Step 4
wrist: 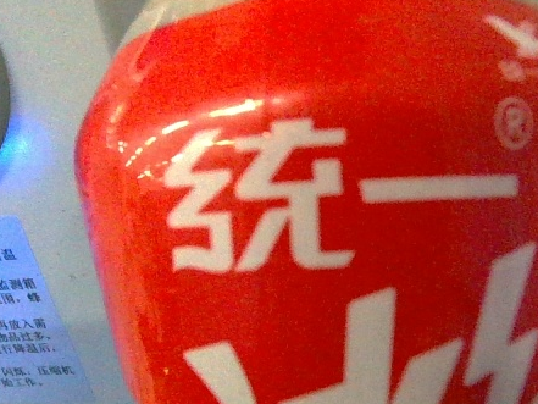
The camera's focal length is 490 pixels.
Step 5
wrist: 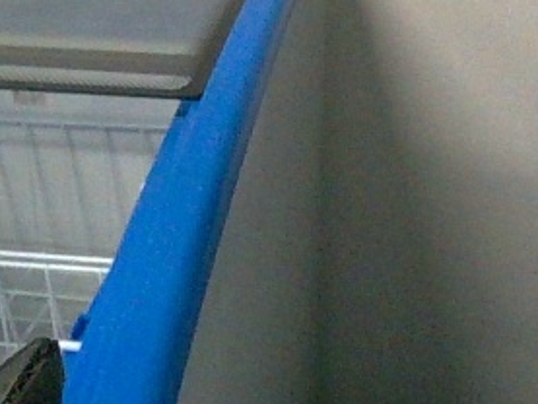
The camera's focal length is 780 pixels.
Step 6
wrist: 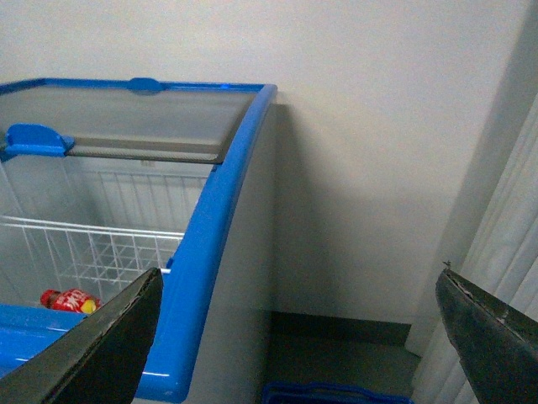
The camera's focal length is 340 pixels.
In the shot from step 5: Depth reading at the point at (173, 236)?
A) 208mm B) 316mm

B

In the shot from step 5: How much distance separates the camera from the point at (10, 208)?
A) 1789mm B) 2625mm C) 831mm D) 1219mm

C

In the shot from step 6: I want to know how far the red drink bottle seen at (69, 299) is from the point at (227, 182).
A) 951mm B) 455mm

B

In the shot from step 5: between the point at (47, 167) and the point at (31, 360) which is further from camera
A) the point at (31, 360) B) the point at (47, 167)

B

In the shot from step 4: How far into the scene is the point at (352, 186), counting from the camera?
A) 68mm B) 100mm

A

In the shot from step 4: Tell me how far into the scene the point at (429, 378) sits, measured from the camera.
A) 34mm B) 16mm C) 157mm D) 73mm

D

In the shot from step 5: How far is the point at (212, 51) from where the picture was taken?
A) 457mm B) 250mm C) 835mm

A

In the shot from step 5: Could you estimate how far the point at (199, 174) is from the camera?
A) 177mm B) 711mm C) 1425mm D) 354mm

D

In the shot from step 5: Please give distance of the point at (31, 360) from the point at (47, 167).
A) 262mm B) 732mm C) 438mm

B

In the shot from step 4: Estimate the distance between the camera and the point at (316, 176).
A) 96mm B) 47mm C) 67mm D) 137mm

C

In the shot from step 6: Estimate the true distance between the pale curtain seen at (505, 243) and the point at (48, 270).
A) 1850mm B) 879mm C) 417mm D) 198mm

B

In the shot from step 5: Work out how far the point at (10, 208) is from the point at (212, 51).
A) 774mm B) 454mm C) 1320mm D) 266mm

B

